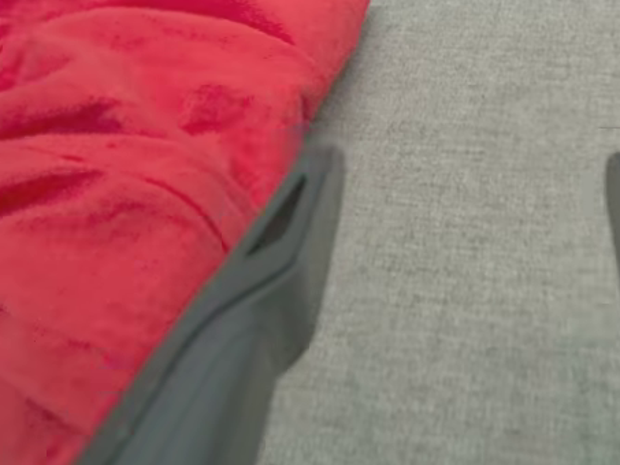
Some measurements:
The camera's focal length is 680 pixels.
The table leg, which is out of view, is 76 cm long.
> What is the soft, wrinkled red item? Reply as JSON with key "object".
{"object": "cloth"}
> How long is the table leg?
76 cm
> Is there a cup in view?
No, there is no cup in view.
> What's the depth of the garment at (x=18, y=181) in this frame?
16.2 cm.
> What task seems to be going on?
Handling a red cloth
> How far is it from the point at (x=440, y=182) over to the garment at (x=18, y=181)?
9.6 cm.
